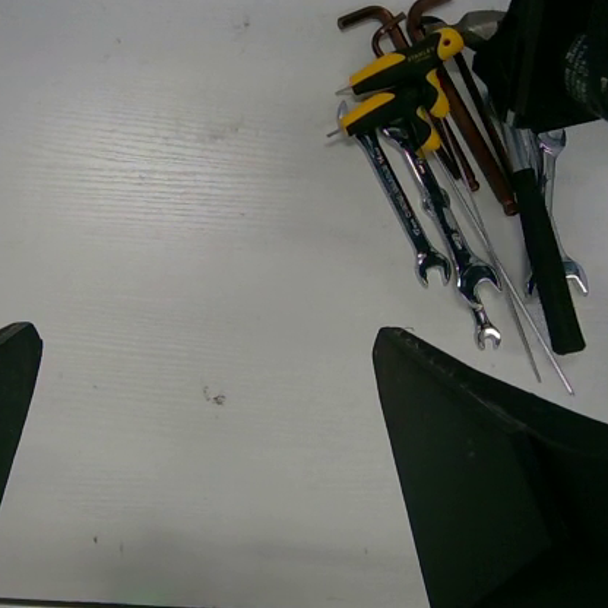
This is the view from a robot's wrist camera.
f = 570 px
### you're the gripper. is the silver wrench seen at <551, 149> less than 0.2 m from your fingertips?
no

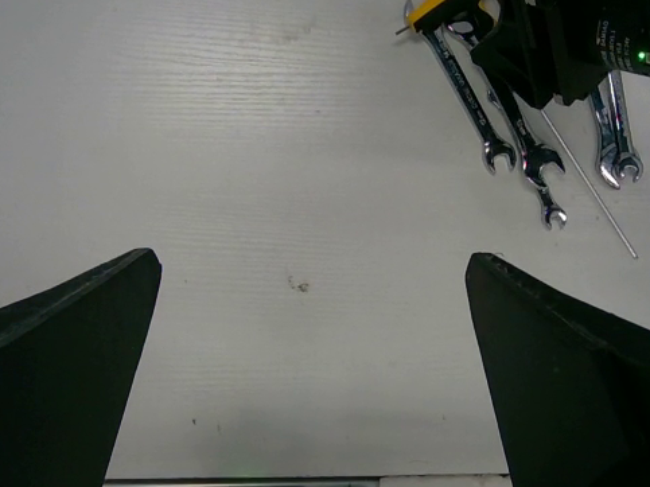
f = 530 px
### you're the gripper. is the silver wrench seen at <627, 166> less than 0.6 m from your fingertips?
yes

